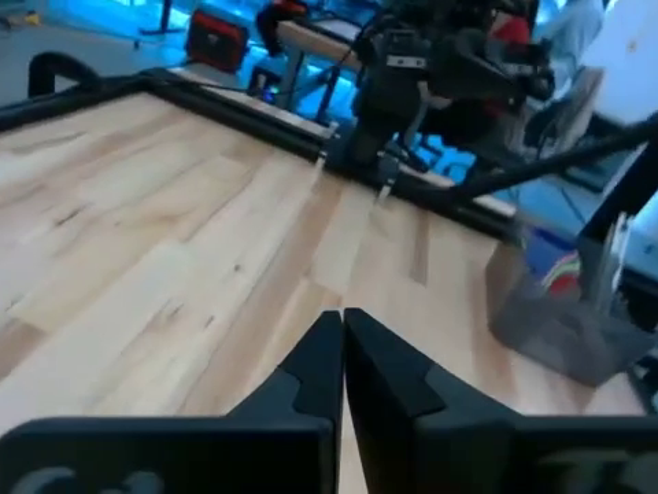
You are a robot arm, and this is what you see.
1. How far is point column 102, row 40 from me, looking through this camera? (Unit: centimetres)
About 332.4 centimeters.
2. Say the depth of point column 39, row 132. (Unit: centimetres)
About 47.8 centimeters.
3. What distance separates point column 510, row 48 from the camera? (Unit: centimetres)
About 49.0 centimeters.
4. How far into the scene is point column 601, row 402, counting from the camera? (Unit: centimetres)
About 44.4 centimeters.
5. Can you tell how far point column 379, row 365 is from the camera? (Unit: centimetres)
About 7.5 centimeters.
